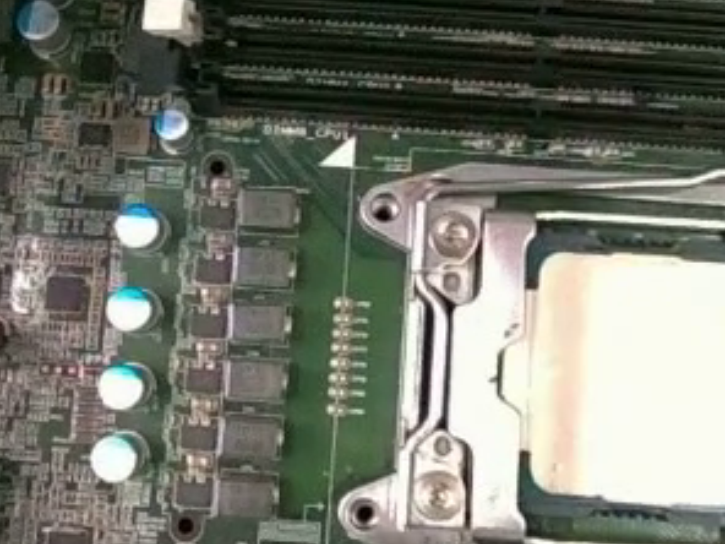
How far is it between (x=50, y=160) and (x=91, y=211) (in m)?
0.013

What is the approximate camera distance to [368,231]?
0.183 metres

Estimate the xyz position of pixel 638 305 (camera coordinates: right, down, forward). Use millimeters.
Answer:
(49, 6, 175)

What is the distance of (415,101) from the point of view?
184mm

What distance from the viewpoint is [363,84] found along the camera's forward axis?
0.611ft

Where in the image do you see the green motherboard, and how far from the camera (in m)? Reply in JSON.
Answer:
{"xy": [45, 207], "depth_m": 0.183}

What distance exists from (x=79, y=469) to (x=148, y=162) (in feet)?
0.191

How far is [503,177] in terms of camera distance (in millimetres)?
184

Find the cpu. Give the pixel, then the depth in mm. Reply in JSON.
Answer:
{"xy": [638, 373], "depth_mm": 174}

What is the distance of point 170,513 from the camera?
0.177m

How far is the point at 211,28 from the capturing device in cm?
17.5

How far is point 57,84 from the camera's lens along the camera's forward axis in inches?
7.26

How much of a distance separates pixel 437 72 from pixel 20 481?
10.9 centimetres

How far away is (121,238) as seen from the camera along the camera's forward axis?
0.596 ft

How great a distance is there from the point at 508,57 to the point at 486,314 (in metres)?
0.049

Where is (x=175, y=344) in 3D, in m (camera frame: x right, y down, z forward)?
(-0.035, 0.013, 0.180)
